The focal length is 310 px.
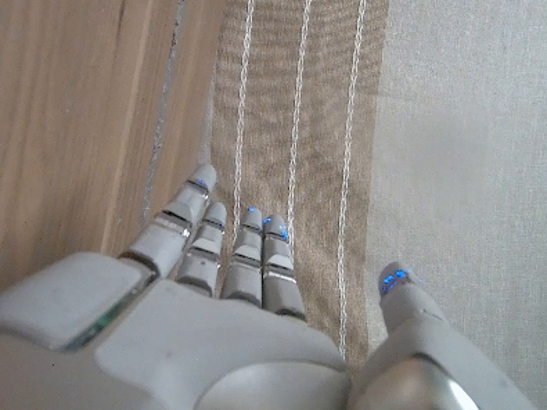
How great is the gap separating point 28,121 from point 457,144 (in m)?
0.684

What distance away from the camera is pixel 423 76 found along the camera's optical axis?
62.1cm

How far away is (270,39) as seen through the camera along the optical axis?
59.6 centimetres

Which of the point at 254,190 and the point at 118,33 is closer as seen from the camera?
the point at 118,33

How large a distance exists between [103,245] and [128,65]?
0.404ft

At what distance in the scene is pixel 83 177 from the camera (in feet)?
0.628

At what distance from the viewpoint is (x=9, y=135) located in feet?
0.420

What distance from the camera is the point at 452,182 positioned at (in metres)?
0.625

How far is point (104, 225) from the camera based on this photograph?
228 millimetres

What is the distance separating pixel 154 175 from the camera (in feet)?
1.088

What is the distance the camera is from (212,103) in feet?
1.915

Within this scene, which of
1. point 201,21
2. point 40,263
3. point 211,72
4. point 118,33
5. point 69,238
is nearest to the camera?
point 40,263

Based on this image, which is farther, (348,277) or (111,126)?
(348,277)

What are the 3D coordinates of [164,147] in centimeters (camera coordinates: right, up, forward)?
(-12.2, 5.8, 35.0)

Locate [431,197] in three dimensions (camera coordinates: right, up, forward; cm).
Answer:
(31.3, 1.2, 62.1)

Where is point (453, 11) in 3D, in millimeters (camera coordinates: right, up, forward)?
(348, 343, 626)

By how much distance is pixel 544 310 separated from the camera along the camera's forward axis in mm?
638

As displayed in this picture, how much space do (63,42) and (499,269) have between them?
0.765 meters

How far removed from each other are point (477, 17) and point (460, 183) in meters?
0.298

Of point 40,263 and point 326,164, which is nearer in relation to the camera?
point 40,263

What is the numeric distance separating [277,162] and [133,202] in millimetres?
348

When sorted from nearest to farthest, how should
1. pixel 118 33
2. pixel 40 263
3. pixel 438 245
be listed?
pixel 40 263
pixel 118 33
pixel 438 245

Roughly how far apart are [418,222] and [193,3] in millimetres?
518
